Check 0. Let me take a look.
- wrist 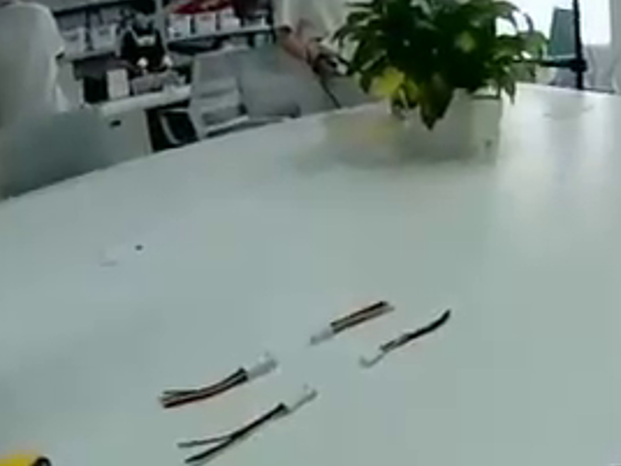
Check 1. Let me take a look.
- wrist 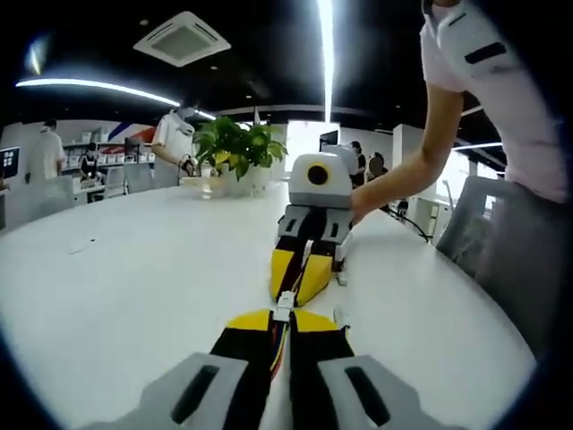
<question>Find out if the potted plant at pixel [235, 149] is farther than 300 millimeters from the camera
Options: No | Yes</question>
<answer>Yes</answer>
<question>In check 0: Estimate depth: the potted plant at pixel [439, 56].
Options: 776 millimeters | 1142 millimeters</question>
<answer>776 millimeters</answer>
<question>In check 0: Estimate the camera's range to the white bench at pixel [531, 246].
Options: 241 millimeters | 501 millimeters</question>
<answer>501 millimeters</answer>
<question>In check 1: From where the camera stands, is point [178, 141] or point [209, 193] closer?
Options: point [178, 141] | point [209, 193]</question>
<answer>point [209, 193]</answer>
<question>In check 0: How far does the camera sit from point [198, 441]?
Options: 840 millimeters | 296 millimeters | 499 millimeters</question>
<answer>296 millimeters</answer>
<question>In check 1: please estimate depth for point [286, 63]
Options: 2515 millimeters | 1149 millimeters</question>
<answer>2515 millimeters</answer>
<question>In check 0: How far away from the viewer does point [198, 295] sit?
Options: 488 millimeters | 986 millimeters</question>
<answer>488 millimeters</answer>
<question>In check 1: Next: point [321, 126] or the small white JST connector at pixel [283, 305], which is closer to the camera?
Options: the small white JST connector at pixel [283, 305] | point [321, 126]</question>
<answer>the small white JST connector at pixel [283, 305]</answer>
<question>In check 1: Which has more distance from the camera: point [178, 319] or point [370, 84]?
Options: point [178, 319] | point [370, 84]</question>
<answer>point [370, 84]</answer>
